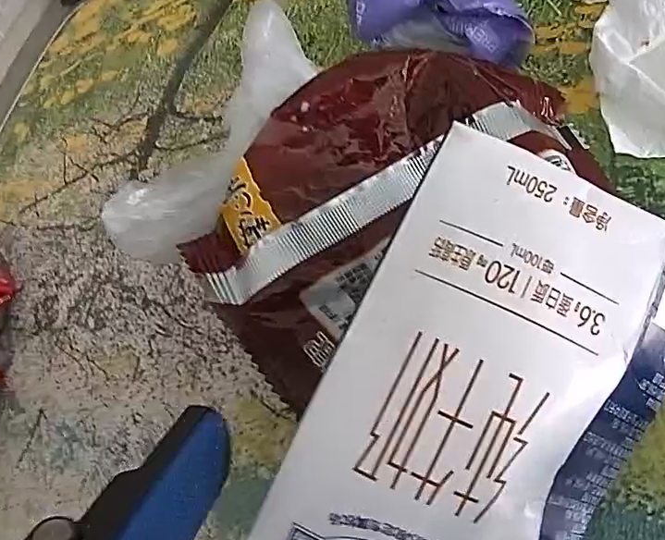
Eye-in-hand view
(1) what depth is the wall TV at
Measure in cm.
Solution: I don't see any wall TV in this image.
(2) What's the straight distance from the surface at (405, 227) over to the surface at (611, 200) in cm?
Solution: 4.2 centimetres
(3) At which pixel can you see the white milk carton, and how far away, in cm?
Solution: (465, 441), 9.7 centimetres
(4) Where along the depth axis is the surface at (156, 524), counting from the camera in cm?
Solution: 8.4 centimetres
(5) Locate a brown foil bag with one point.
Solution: (363, 154)
